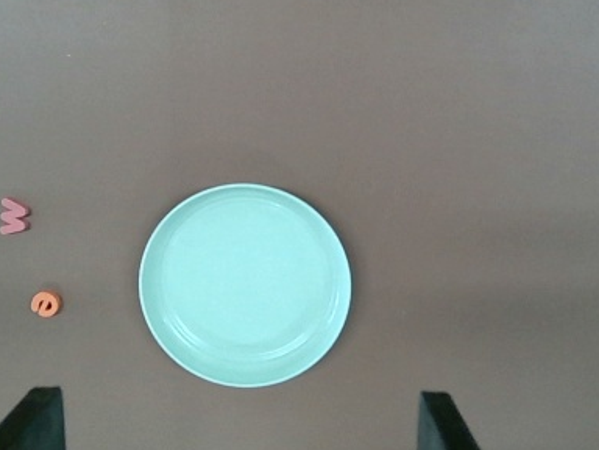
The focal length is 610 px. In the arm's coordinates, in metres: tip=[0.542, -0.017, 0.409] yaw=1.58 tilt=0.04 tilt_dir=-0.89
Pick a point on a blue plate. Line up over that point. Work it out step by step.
Blue plate: at (245, 275)
Spot straight below the gripper: (283, 190)
Gap right in the image ≈ -0.038 m
Gap up in the image ≈ -0.086 m
Image right, in the arm's axes = (cos(yaw), sin(yaw)) = (cos(1.58), sin(1.58)) = (-0.009, 1.000)
Image up, in the arm's axes = (-sin(yaw), cos(yaw)) = (-1.000, -0.009)
Move = gap right · image right + gap up · image up = -0.038 · (-0.009, 1.000) + (-0.086) · (-1.000, -0.009) = (0.086, -0.037) m
Goal = tip + move = (0.542, -0.017) + (0.086, -0.037) = (0.628, -0.054) m
Distance to move = √(0.086² + (-0.037)²) = 0.094 m
Lined up already (within 0.02 m)? 0.094 ≥ 0.02, so no
